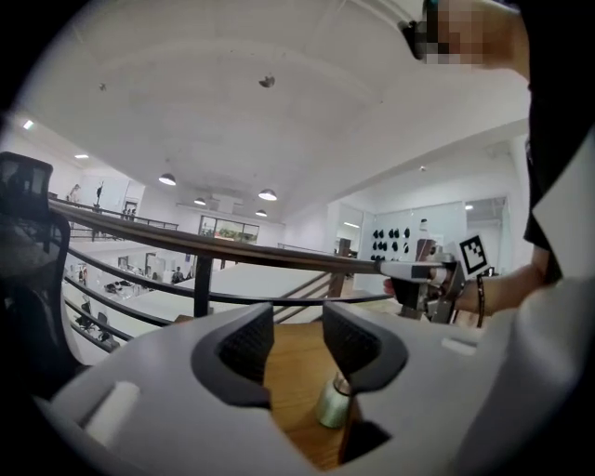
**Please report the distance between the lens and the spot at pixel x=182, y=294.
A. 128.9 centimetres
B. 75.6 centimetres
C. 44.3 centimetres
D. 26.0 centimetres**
C.

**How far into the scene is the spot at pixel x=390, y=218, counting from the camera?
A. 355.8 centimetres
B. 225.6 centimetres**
A.

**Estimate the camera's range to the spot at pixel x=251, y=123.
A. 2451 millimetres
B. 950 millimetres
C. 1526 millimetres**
A.

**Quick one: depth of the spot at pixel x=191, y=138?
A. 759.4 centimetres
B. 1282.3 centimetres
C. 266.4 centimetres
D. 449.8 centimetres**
C.

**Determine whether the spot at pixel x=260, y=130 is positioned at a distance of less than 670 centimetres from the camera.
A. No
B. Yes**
B.

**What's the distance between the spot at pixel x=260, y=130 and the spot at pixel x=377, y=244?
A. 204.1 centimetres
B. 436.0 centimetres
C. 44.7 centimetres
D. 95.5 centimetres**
B.

